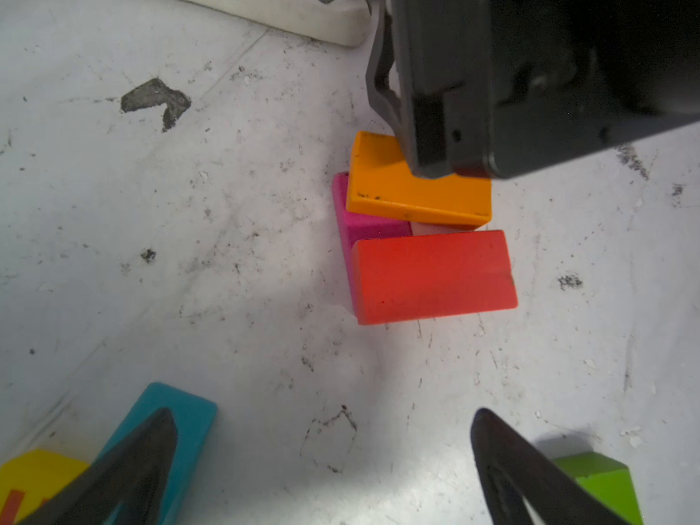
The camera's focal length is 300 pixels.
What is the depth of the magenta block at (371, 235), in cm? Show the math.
Real size ≈ 3.1 cm
Opposite edges: (341, 241), (410, 228)
Size in the image = √((410 − 341)² + (241 − 228)²) = 70 px
Depth = focal length × real size ÷ size in the image = 300 × 3.1 ÷ 70 = 13.3 cm
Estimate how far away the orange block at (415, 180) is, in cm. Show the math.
Real size ≈ 5.8 cm
Opposite edges: (349, 170), (491, 192)
Size in the image = √((491 − 349)² + (192 − 170)²) = 144 px
Depth = focal length × real size ÷ size in the image = 300 × 5.8 ÷ 144 = 12.1 cm
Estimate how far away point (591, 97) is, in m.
0.064
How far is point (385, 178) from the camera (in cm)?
11.7
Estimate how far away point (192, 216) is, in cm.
13.7
